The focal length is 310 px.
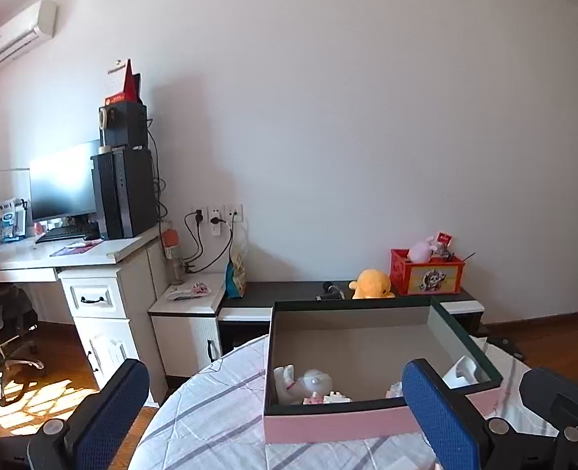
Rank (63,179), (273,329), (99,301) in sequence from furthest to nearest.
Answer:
1. (63,179)
2. (99,301)
3. (273,329)

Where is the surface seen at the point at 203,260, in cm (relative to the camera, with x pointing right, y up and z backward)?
(-43.2, -12.6, -150.4)

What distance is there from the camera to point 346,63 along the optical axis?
1332 mm

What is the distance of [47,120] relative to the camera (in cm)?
134.6

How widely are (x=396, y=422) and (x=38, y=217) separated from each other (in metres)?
1.874

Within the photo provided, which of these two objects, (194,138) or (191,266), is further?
(191,266)

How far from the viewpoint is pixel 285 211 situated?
1480 mm

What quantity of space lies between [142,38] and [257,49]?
64.8 centimetres

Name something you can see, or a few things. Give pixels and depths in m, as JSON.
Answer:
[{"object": "cloth-covered counter", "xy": [201, 448], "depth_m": 0.258}]

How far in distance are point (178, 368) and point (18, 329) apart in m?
0.946

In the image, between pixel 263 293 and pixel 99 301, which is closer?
pixel 99 301

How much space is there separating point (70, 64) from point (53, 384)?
1.874m

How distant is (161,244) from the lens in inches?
53.53

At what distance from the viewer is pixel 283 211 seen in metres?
1.480

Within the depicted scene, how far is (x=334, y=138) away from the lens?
1409 millimetres

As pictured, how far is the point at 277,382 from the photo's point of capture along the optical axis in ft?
1.028

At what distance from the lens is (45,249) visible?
3.617ft

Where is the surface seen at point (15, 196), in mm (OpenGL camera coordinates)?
(-1837, 342, -1450)
